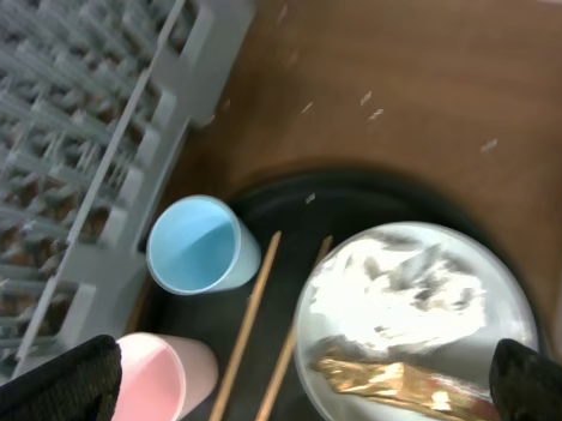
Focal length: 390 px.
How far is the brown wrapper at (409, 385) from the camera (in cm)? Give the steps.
Real size ~ 3.3 cm
Opposite edges: (404, 408), (415, 367)
Size in pixels = sqrt((415 - 404)**2 + (408 - 367)**2) = 42 px
Depth = focal length * real size / size in pixels = 390 * 3.3 / 42 = 30.6 cm
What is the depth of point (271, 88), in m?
0.425
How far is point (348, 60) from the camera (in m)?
0.414
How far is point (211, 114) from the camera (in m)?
0.427
